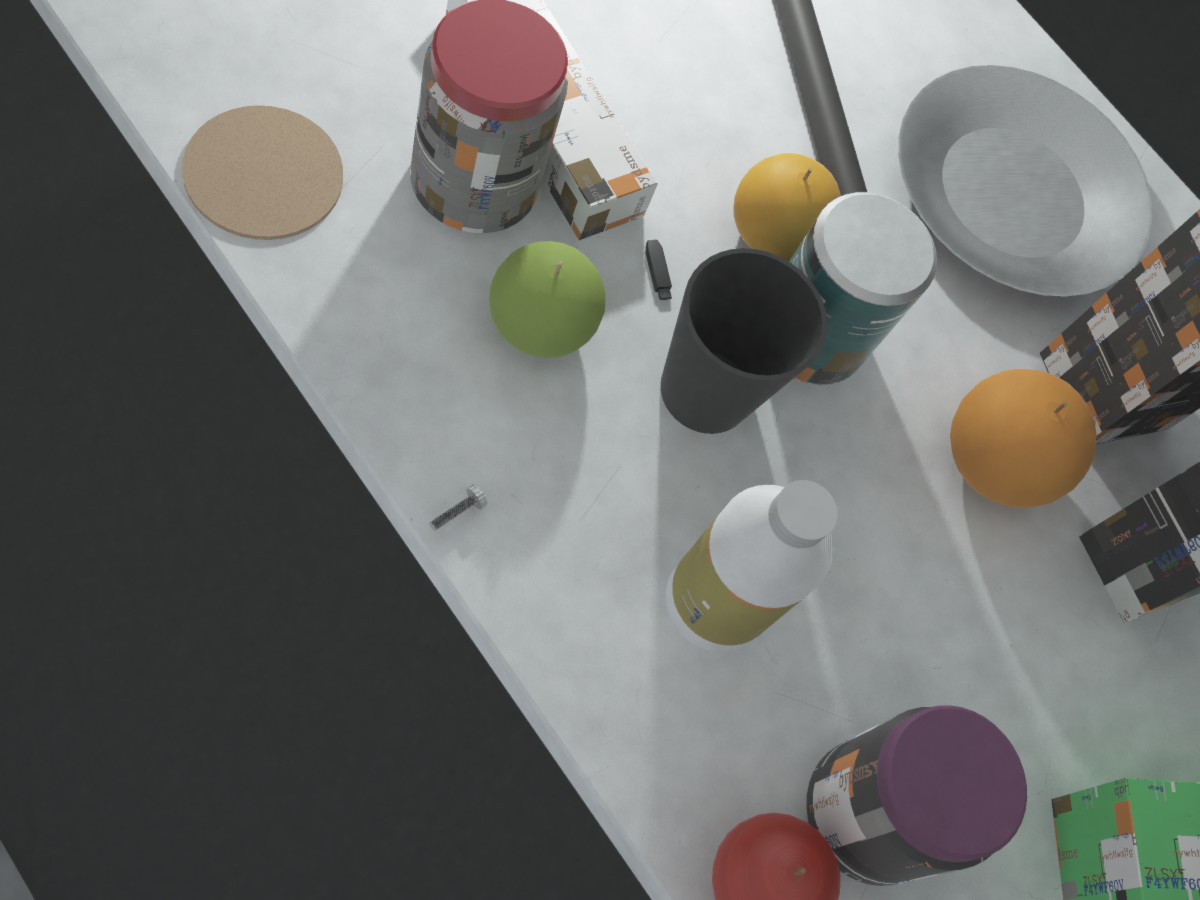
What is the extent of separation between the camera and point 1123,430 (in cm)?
82.5

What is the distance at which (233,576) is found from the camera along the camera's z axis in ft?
4.72

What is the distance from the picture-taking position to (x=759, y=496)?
0.64 metres

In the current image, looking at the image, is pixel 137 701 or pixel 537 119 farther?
pixel 137 701

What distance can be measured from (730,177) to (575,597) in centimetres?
31.6

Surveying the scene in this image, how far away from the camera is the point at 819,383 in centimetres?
80.6

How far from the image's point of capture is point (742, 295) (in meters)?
0.75

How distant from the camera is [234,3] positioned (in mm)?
836

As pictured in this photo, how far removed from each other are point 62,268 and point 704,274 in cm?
108.7

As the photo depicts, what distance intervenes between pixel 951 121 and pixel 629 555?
41.0 centimetres

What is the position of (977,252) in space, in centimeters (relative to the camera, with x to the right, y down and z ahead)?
(25.3, -13.2, 86.6)

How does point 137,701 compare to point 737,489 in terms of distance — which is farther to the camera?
point 137,701

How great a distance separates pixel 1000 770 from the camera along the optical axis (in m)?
0.62

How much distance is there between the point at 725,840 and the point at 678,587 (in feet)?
0.45

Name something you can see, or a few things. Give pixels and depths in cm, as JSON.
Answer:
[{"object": "plate", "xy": [1025, 180], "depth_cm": 91.1}, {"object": "can", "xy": [863, 277], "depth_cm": 71.6}]

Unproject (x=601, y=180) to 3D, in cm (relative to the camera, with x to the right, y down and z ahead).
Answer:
(0.1, -16.6, 79.4)

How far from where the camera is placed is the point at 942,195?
888 millimetres

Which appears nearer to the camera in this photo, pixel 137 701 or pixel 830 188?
pixel 830 188
